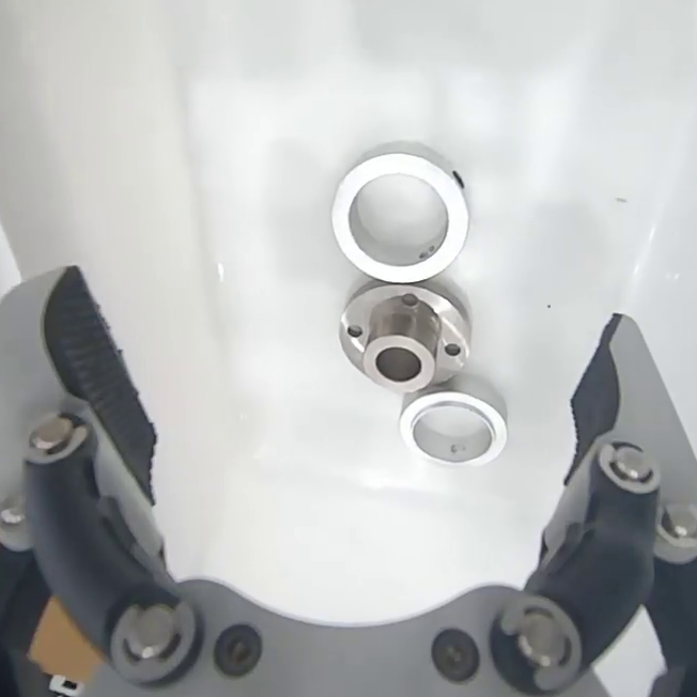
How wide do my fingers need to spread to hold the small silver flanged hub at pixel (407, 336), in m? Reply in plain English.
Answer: roughly 0.055 metres
